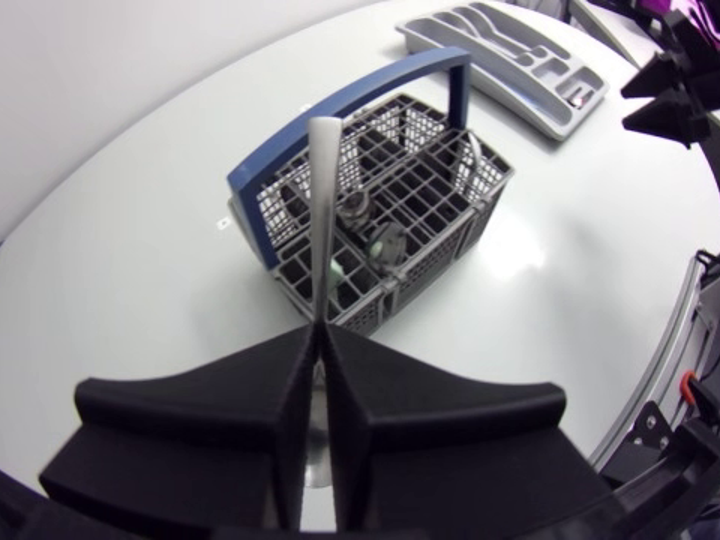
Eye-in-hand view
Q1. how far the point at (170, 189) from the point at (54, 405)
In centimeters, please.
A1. about 37.6 centimeters

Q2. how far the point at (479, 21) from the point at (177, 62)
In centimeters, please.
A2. about 63.8 centimeters

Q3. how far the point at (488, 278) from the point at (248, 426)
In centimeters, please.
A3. about 36.1 centimeters

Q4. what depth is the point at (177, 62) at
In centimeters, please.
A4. about 50.7 centimeters

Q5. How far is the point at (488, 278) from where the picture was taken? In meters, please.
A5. about 0.362 meters

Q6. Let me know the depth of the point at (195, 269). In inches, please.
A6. about 15.1 inches

